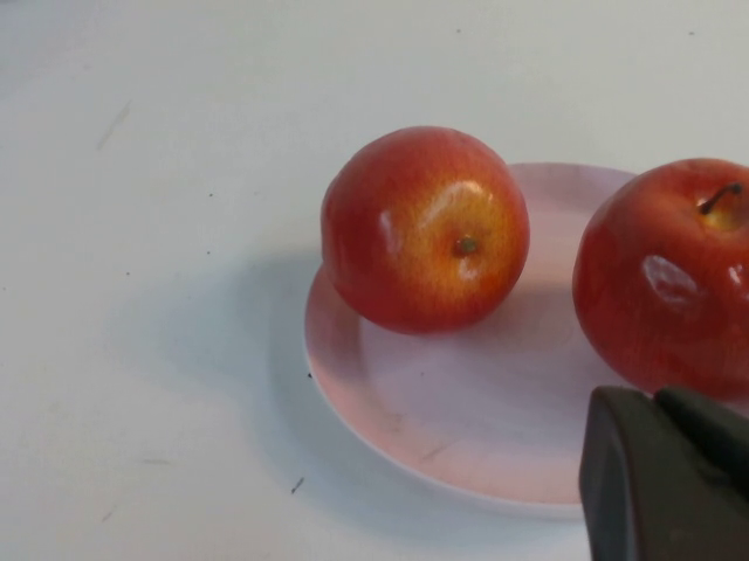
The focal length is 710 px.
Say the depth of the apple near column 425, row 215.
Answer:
Roughly 22.3 centimetres
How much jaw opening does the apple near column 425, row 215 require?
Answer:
Roughly 7.0 centimetres
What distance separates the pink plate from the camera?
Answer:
Roughly 26.6 centimetres
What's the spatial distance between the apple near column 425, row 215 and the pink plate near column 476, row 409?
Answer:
Roughly 8.4 centimetres
